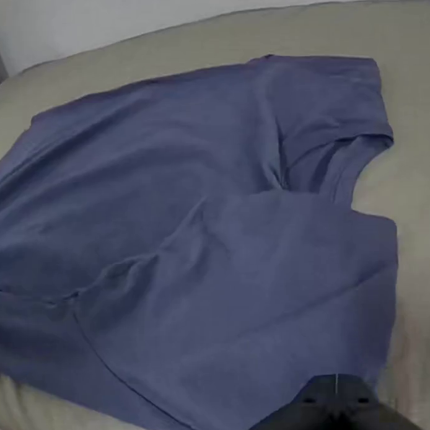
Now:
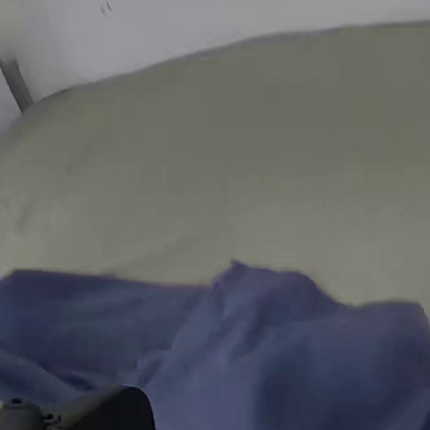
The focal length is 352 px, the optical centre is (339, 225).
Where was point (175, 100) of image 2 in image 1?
[148, 67]
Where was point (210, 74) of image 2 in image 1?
[186, 44]
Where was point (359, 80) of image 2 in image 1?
[335, 45]
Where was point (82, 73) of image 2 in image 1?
[60, 48]
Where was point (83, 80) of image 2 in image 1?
[61, 55]
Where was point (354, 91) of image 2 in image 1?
[329, 54]
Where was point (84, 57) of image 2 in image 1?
[63, 32]
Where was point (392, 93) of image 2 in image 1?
[369, 56]
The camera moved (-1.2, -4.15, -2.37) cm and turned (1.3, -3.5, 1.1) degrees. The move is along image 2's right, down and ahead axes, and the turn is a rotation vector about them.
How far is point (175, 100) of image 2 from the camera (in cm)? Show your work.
Same point in image 1: (148, 67)
Lens distortion: too large to triangulate
Depth by eye ≈ 68.1 cm
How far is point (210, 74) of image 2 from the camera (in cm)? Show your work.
Same point in image 1: (186, 44)
Lens distortion: too large to triangulate
Depth by eye ≈ 78.5 cm
